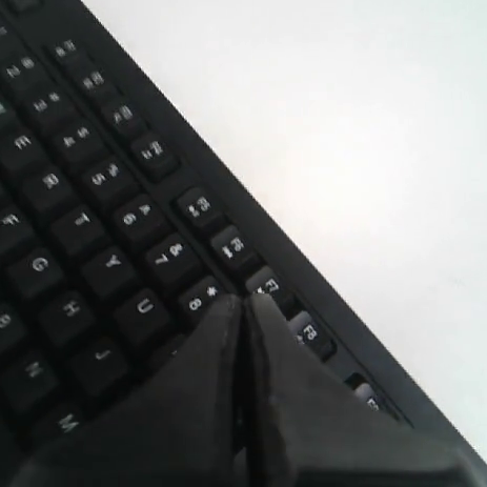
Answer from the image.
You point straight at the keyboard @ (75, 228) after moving 6 centimeters left and 1 centimeter up.
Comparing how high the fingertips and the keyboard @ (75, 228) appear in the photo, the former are lower.
